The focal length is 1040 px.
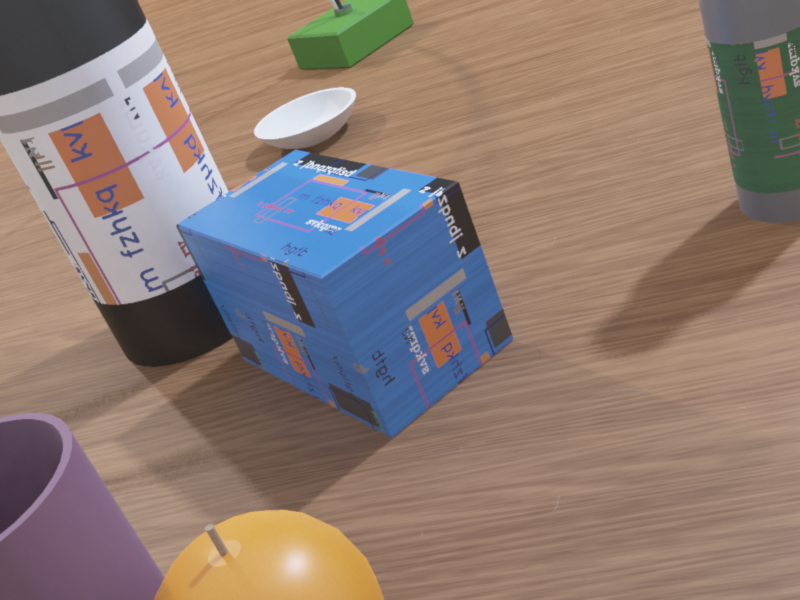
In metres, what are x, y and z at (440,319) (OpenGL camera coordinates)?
(0.016, -0.008, -0.422)

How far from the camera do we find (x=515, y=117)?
25.88 inches

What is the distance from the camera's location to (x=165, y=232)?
50.4 centimetres

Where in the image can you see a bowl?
[307,117]

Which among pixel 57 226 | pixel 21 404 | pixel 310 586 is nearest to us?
pixel 310 586

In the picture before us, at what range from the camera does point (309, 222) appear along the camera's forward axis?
42.6cm

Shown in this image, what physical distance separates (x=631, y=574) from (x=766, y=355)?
0.364 ft

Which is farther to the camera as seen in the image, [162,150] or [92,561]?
[162,150]

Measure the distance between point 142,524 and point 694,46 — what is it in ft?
1.463

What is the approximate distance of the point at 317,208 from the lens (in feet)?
1.429

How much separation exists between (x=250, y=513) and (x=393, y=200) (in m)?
0.153

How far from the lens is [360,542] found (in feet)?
1.230

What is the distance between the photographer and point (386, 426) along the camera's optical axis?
0.417 metres

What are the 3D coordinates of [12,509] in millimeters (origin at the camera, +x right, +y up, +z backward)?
(-133, -72, -359)

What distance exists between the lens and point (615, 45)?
2.308ft

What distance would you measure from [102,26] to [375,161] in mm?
243

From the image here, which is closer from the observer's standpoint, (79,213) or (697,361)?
(697,361)

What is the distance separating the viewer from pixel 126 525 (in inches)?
13.15
